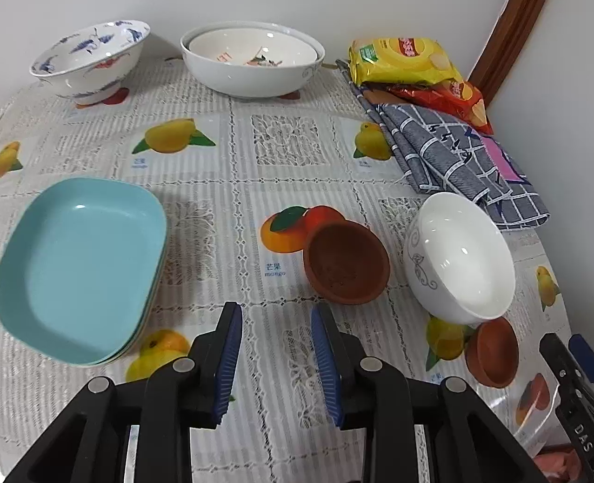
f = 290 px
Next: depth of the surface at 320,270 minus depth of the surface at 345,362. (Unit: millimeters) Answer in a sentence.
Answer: The surface at 320,270 sits deeper in the scene than the surface at 345,362, by 150 mm.
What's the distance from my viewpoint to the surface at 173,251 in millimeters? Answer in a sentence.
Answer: The camera is separated from the surface at 173,251 by 217 mm.
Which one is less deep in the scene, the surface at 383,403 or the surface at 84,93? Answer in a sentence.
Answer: Depth-wise, of the surface at 383,403 and the surface at 84,93, the nearer is the surface at 383,403.
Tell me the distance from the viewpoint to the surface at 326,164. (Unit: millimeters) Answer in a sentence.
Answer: Looking through the camera, the surface at 326,164 is about 305 mm away.
